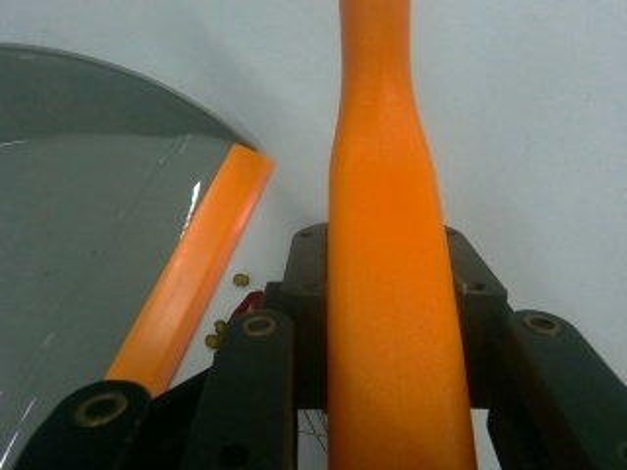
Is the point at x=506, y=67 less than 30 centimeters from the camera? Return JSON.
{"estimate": true}
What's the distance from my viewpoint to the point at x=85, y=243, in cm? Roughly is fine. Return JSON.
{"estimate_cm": 16}
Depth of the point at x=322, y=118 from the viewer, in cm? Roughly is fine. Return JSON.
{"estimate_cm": 18}
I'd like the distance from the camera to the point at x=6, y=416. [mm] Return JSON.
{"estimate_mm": 132}
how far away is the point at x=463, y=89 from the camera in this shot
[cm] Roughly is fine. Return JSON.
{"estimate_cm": 18}
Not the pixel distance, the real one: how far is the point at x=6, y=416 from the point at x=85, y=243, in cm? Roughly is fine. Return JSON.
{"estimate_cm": 6}
